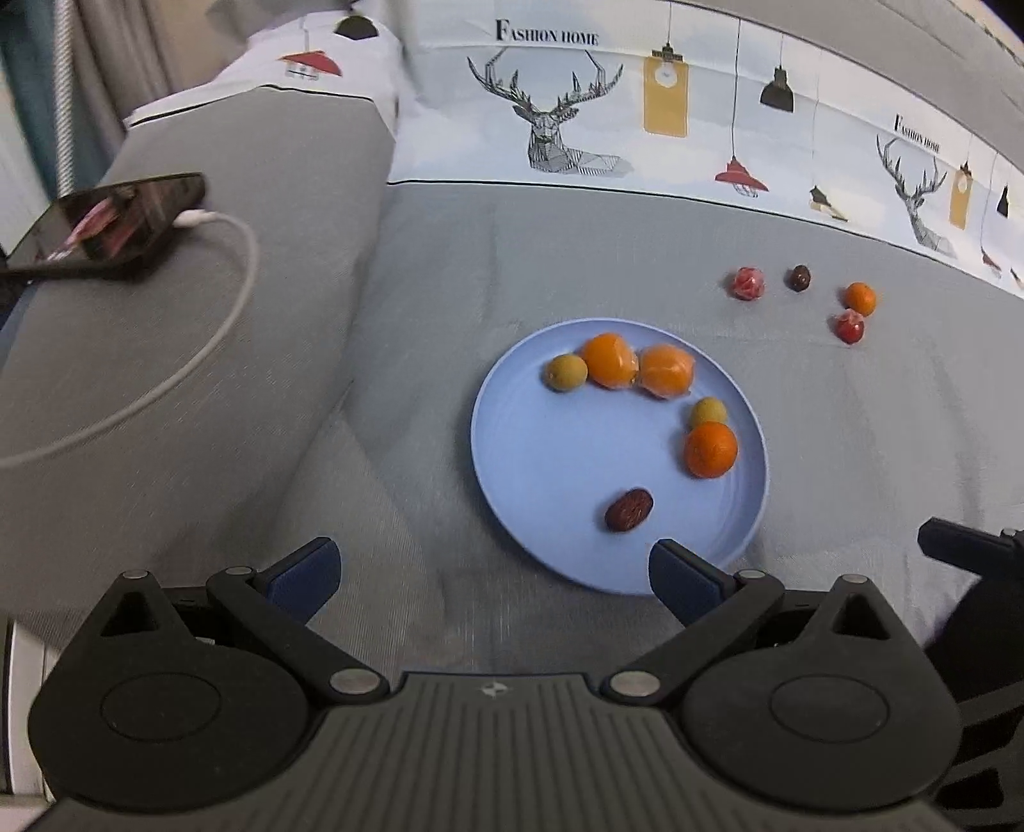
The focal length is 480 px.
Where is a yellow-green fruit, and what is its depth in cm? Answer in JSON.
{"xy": [568, 373], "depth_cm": 32.2}
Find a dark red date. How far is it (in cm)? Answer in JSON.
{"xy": [630, 510], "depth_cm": 27.1}
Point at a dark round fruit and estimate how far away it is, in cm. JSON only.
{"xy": [798, 276], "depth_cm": 39.8}
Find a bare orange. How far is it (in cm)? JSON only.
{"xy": [711, 450], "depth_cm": 28.6}
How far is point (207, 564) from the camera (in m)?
0.162
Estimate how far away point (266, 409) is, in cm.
20.7
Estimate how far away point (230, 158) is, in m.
0.245
